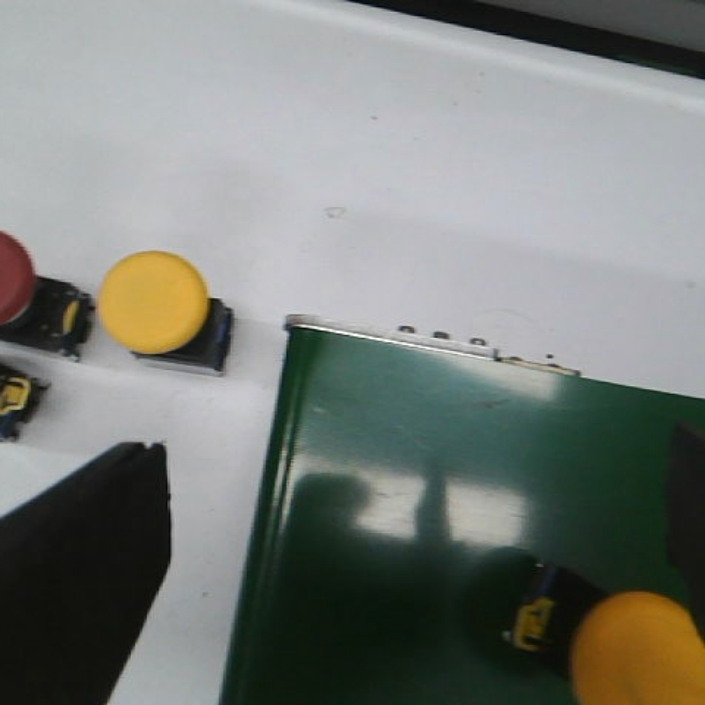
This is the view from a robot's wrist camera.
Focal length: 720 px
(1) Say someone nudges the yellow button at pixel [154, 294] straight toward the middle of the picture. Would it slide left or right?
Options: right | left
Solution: right
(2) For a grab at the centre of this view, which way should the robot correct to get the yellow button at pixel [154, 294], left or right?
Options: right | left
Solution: left
